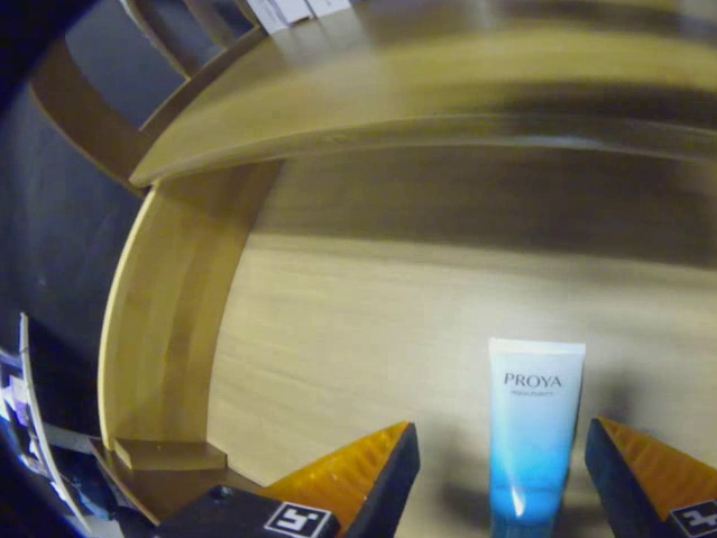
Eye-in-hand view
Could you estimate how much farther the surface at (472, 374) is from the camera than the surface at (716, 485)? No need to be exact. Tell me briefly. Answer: 126 mm, approximately.
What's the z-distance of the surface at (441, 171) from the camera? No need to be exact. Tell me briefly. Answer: 232 mm or so.
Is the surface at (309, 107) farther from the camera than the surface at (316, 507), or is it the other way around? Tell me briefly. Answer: the surface at (309, 107)
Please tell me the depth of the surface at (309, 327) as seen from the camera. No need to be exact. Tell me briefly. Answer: Roughly 233 mm from the viewpoint.
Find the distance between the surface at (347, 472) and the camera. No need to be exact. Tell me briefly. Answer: Maybe 103 mm.
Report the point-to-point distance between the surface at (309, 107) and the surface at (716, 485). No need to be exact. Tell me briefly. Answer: 196 mm or so.
